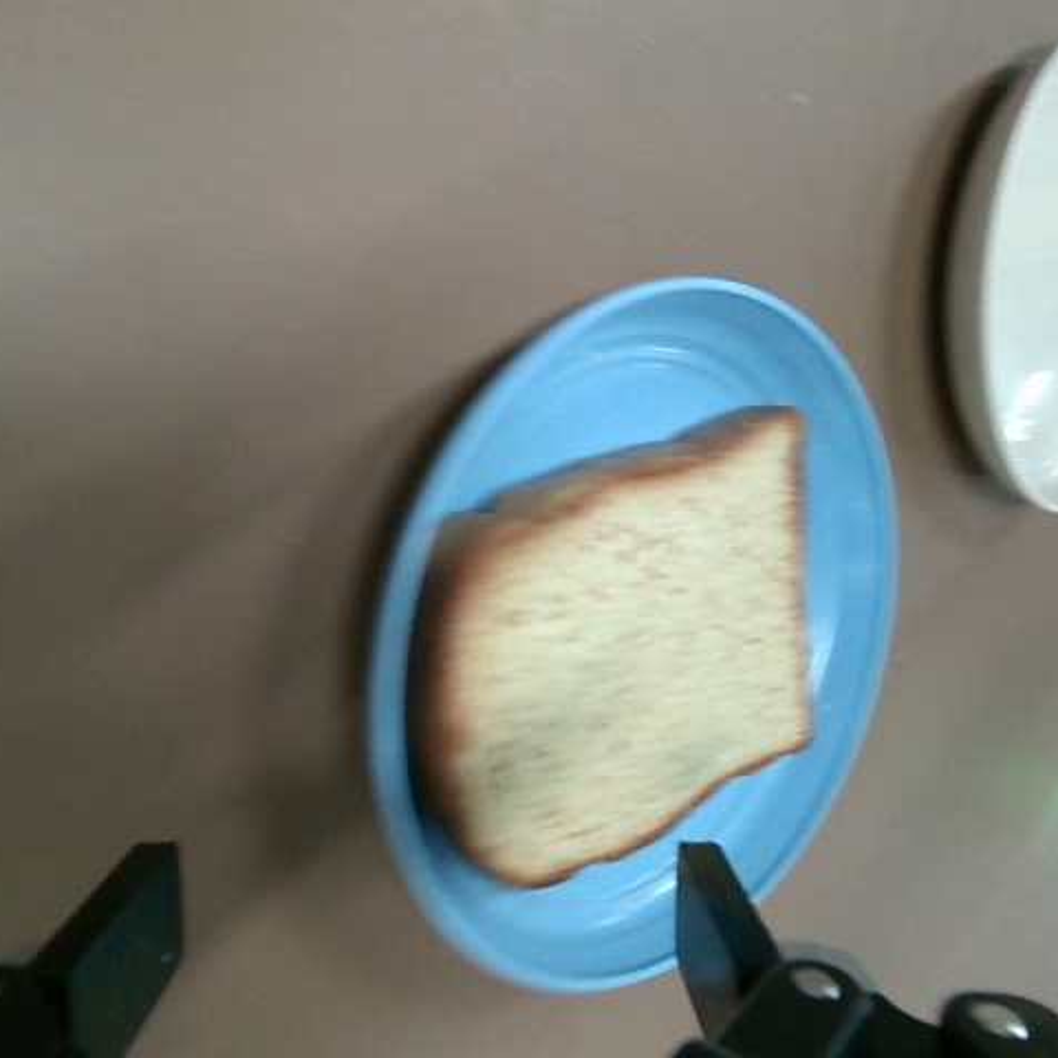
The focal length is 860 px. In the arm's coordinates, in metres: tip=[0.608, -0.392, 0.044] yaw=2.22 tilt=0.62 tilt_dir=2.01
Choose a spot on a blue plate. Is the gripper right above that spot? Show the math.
Blue plate: at (657, 358)
Spot straight below the gripper: (318, 761)
Gap right in the picture ≈ 0.105 m
Gap up in the picture ≈ 0.094 m
Picture right, in the arm's axes = (cos(yaw), sin(yaw)) = (cos(2.22), sin(2.22)) = (-0.605, 0.797)
Picture up, in the arm's axes = (-sin(yaw), cos(yaw)) = (-0.797, -0.605)
Move = gap right · picture right + gap up · picture up = 0.105 · (-0.605, 0.797) + 0.094 · (-0.797, -0.605) = (-0.138, 0.027) m
New position = tip + move = (0.608, -0.392) + (-0.138, 0.027) = (0.470, -0.365) m
Distance to move = √((-0.138)² + 0.027²) = 0.141 m
Lined up (within 0.02 m)? 0.141 ≥ 0.02, so no
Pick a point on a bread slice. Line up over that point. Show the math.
Bread slice: at (613, 644)
Spot straight below the gripper: (318, 761)
Gap right in the picture ≈ 0.071 m
Gap up in the picture ≈ 0.022 m
Picture right, in the arm's axes = (cos(yaw), sin(yaw)) = (cos(2.22), sin(2.22)) = (-0.605, 0.797)
Picture up, in the arm's axes = (-sin(yaw), cos(yaw)) = (-0.797, -0.605)
Move = gap right · picture right + gap up · picture up = 0.071 · (-0.605, 0.797) + 0.022 · (-0.797, -0.605) = (-0.060, 0.043) m
New position = tip + move = (0.608, -0.392) + (-0.060, 0.043) = (0.548, -0.349) m
Distance to move = √((-0.060)² + 0.043²) = 0.074 m
Lined up before the move (within 0.02 m)? 0.074 ≥ 0.02, so no
